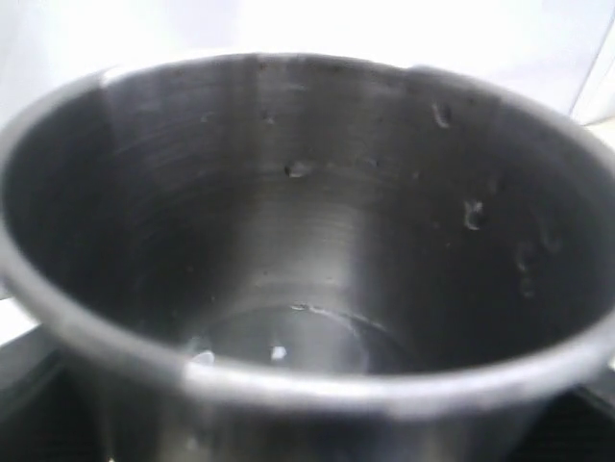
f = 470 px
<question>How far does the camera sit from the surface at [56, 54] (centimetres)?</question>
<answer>The surface at [56, 54] sits about 31.0 cm away.</answer>
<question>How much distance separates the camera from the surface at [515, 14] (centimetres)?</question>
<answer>About 51.9 cm.</answer>
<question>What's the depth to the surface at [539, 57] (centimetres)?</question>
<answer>About 58.3 cm.</answer>
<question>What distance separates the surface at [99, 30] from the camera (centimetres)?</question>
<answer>31.7 cm from the camera.</answer>
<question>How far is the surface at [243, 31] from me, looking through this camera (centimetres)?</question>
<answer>The depth is 37.2 cm.</answer>
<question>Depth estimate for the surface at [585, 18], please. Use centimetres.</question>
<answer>That's 58.7 cm.</answer>
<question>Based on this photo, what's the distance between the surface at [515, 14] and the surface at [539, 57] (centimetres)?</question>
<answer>approx 8.9 cm</answer>
